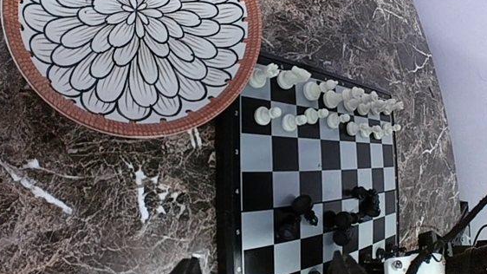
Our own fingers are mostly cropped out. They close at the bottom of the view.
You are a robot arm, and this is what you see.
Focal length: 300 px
the round flower-patterned plate @ 131,5 camera depth: 21.0 centimetres
the board @ 268,164 camera depth: 25.4 centimetres
the round flower-patterned plate @ 131,5 side relative to gripper (left/right): left
the board @ 268,164 L-R distance from jaws: right by 0.4 centimetres
